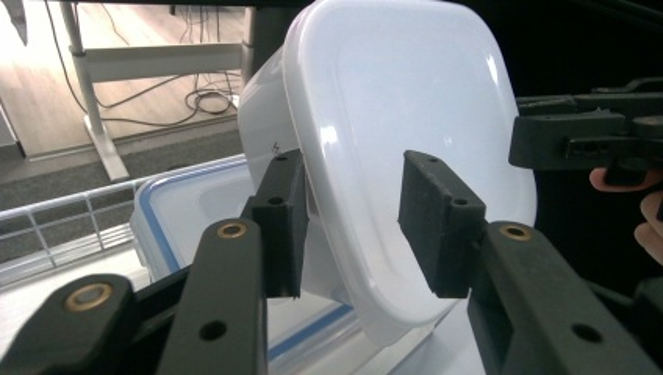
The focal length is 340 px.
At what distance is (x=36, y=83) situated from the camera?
5.572 feet

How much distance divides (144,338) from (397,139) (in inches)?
4.86

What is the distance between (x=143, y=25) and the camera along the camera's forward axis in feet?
7.370

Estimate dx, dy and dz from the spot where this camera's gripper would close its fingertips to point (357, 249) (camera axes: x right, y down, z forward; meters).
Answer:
(0.005, 0.028, 0.022)

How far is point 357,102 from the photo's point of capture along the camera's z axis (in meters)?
0.141

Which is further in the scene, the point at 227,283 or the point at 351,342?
the point at 351,342

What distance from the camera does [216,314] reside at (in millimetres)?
55

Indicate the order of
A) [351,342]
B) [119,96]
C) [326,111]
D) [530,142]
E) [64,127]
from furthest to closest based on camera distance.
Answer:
[119,96] > [64,127] > [351,342] > [530,142] > [326,111]

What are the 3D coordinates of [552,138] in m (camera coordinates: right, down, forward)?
(0.100, -0.022, 0.153)

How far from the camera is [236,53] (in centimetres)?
177.3

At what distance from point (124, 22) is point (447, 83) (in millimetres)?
2697

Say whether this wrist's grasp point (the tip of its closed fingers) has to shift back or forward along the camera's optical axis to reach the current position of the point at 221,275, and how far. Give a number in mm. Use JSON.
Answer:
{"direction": "back", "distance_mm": 44}

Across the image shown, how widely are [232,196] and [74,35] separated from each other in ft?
4.756

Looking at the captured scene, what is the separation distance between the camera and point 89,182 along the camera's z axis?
1.324 meters

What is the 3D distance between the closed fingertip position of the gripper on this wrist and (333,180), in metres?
0.015

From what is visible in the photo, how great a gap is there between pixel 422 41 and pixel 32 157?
1707 millimetres

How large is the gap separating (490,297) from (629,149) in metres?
0.124

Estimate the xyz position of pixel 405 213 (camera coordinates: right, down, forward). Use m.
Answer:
(0.024, 0.008, 0.112)

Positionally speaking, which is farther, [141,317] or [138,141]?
[138,141]

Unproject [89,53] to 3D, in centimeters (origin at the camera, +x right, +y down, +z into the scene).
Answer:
(-94.2, -52.2, 131.0)

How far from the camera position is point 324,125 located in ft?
0.404

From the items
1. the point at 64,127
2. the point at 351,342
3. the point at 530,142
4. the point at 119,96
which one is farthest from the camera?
the point at 119,96

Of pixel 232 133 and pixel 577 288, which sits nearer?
pixel 577 288

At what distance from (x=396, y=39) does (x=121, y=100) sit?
1.998m

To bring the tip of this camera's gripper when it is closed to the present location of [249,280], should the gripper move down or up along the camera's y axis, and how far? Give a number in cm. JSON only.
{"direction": "down", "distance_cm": 2.2}

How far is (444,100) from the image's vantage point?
0.172 m

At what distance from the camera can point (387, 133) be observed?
0.151 metres
